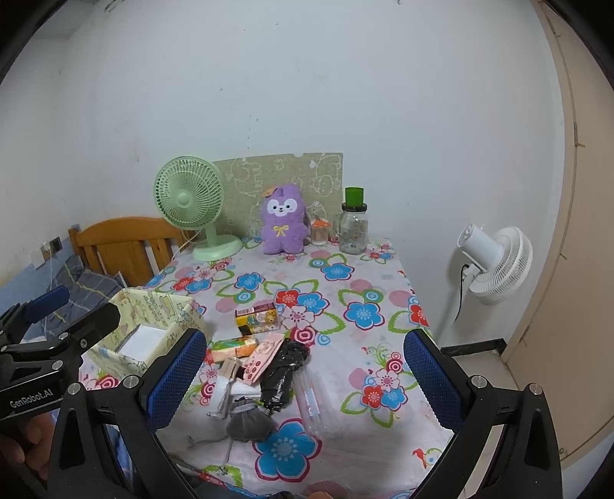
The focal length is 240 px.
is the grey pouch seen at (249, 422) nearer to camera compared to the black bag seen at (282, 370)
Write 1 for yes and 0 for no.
1

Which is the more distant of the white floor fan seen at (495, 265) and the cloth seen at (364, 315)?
white floor fan

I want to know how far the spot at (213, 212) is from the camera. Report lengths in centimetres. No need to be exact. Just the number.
61

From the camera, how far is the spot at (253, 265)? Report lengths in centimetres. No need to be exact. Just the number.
65

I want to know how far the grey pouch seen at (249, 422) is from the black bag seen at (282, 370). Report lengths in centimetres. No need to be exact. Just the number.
9

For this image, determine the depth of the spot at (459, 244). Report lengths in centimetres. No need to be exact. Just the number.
66

